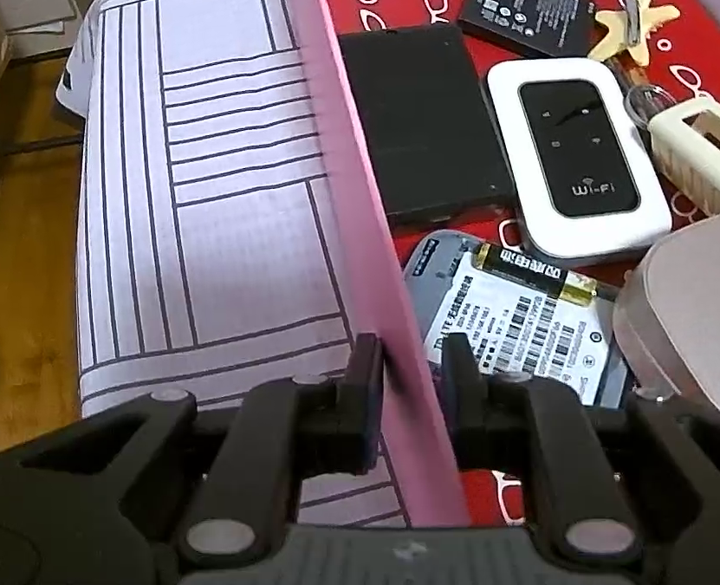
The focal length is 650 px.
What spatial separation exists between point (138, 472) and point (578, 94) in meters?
0.25

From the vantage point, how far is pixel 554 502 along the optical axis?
0.225 ft

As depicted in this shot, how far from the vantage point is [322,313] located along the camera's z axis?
0.24 meters

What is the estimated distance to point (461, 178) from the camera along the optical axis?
9.42 inches

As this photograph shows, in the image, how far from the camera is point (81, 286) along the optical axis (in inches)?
9.95

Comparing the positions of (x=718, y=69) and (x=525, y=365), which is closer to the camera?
(x=525, y=365)

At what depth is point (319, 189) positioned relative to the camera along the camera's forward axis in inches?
10.36

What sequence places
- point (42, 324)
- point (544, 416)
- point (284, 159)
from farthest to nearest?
point (42, 324)
point (284, 159)
point (544, 416)

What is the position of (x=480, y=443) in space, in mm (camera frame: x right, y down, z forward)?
(18, 24, 99)

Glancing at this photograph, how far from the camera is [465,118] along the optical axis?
250mm

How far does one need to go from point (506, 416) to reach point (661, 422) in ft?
0.09

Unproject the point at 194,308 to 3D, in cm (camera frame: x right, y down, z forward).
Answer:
(-6.3, 0.7, 24.4)

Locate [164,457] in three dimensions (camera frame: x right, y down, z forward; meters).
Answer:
(-0.025, 0.021, 0.078)

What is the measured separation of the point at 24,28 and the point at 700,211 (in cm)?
125.5

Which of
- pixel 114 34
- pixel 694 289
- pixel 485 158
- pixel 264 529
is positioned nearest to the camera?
pixel 264 529

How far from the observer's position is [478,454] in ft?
0.33

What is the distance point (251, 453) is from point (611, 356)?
167mm

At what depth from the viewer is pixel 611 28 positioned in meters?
0.28

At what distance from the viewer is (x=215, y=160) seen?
10.68 inches

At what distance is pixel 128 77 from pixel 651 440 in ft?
0.96

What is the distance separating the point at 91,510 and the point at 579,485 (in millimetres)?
55

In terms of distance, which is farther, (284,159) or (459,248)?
(284,159)
